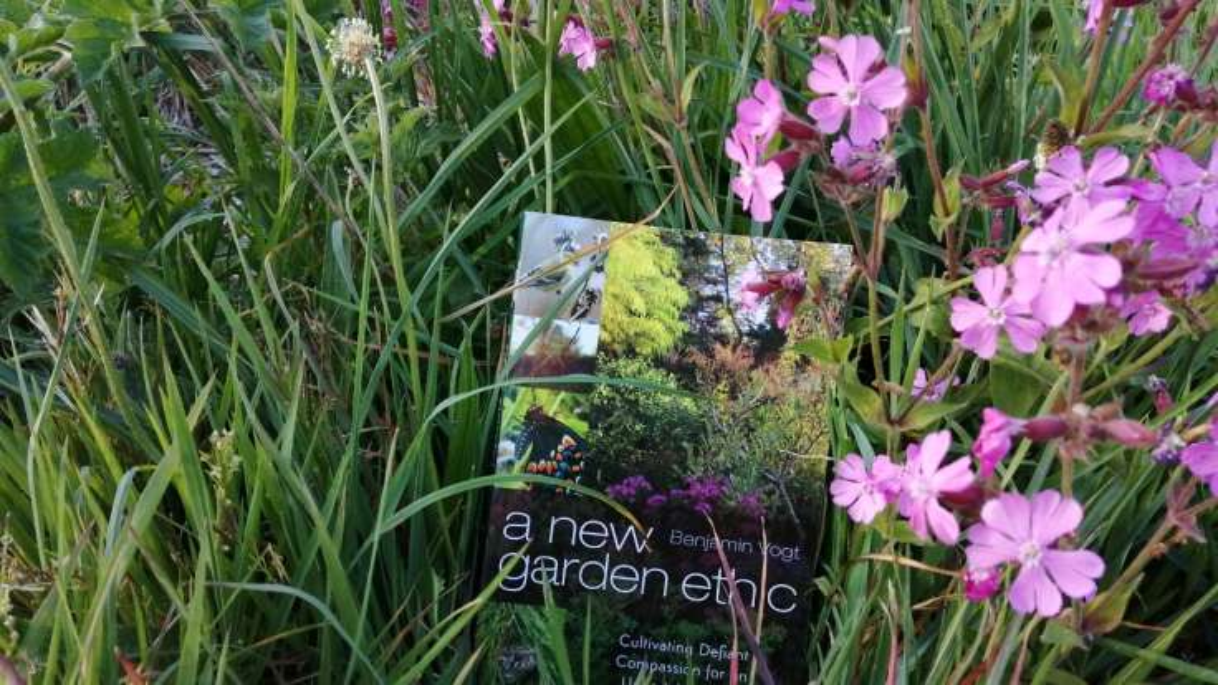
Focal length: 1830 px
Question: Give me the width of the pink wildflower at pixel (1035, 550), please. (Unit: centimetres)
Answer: The pink wildflower at pixel (1035, 550): about 2.6 cm.

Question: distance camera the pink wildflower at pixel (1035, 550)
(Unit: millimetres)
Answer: About 341 mm.

